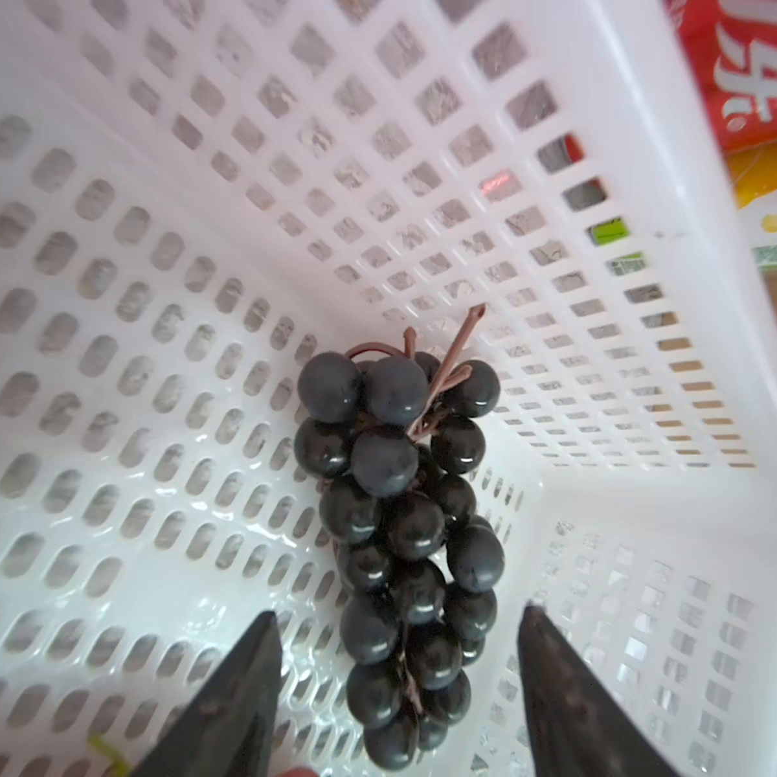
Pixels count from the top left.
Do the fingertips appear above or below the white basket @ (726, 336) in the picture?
below
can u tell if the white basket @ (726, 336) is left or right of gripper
right
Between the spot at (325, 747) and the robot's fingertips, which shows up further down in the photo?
the spot at (325, 747)
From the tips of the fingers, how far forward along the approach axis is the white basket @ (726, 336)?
3.6 centimetres
